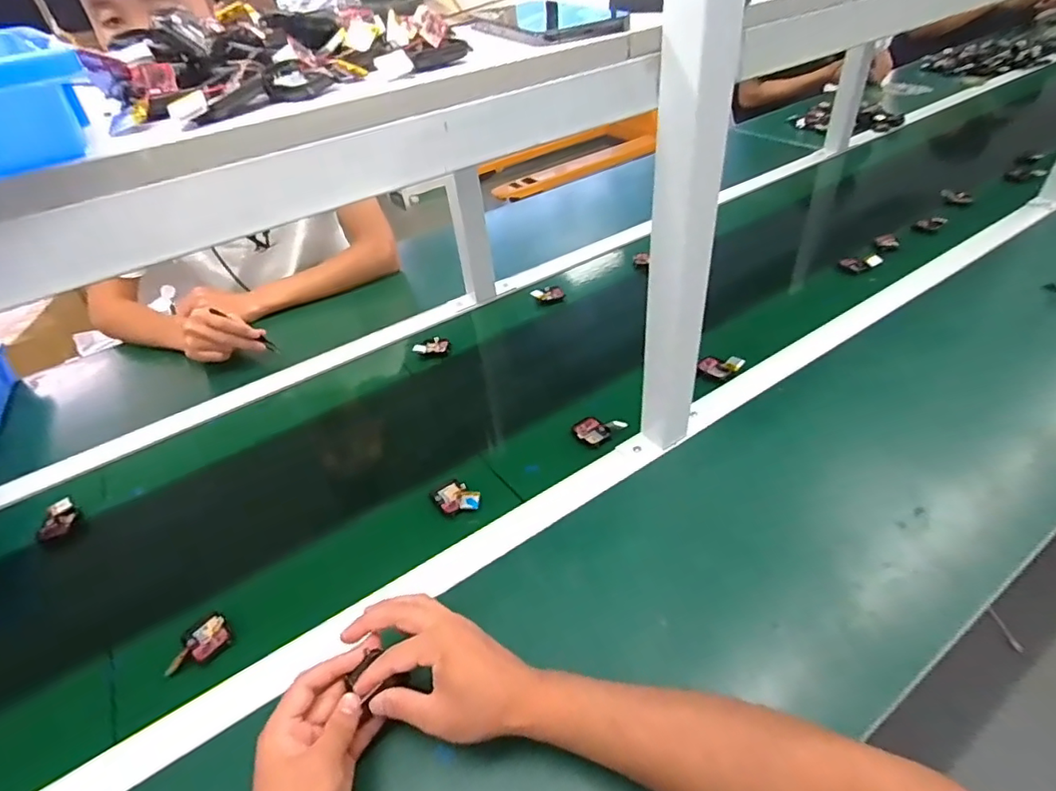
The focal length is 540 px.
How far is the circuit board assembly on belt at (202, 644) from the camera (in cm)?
51.6
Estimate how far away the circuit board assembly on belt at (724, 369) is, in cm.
73.8
